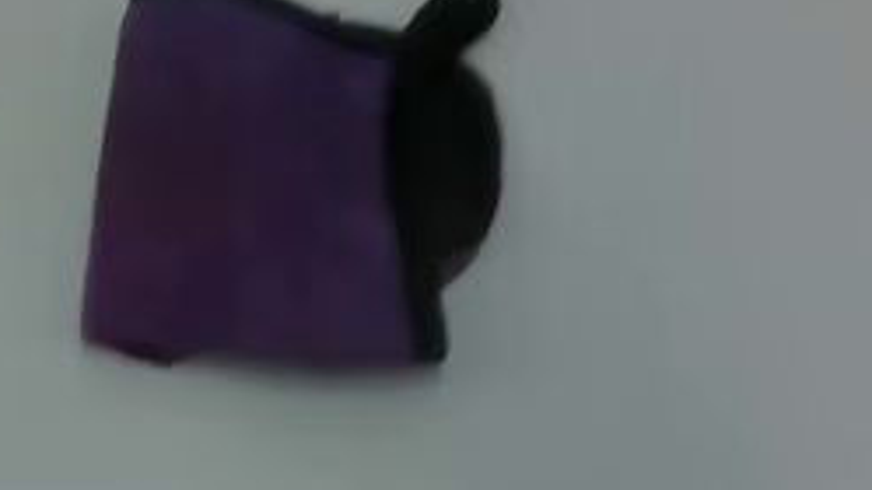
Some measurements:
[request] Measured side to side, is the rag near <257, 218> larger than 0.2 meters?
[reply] No
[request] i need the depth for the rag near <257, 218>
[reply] Approximately 56.2 centimeters
